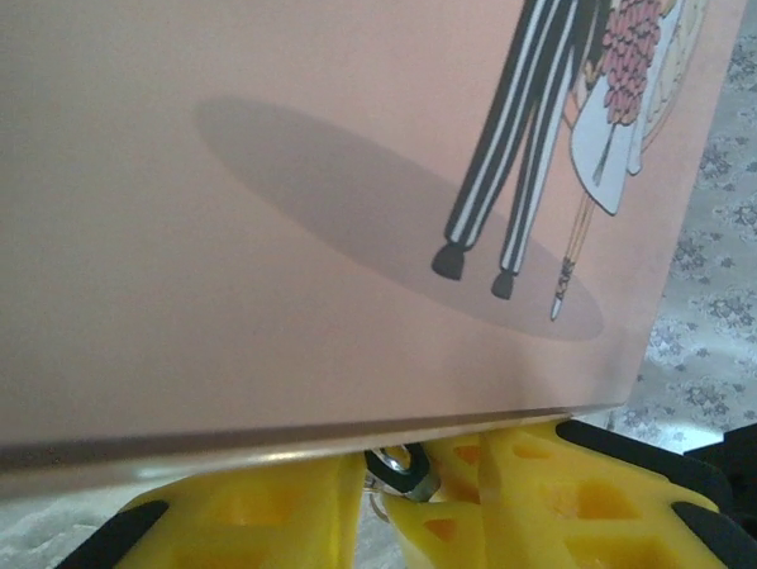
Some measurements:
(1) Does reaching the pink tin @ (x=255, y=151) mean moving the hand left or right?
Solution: Left
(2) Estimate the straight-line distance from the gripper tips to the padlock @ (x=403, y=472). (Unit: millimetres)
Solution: About 13 millimetres
